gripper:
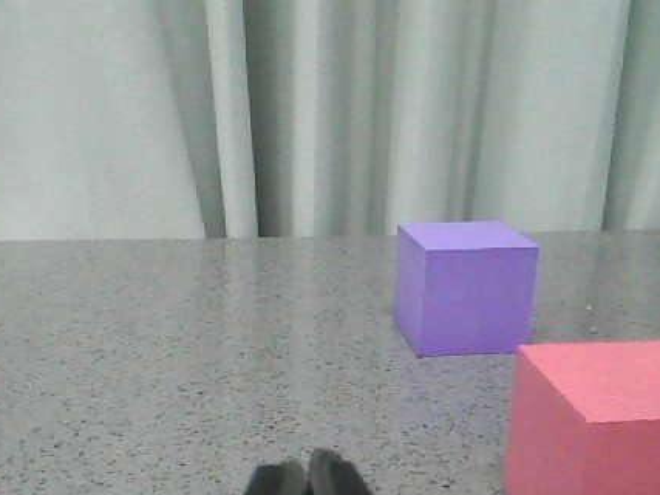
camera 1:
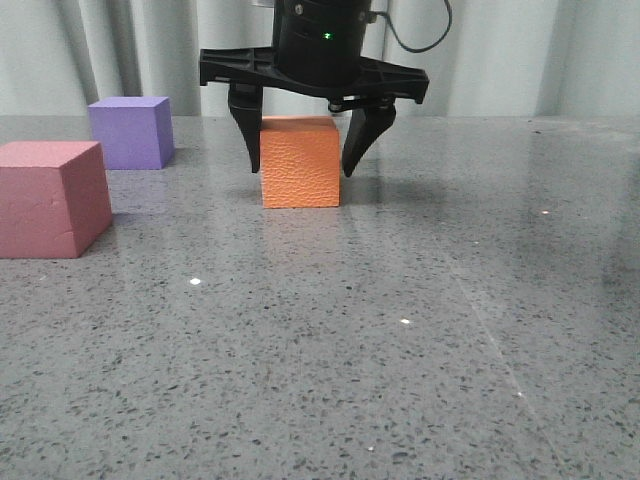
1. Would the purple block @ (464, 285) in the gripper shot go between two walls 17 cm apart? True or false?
true
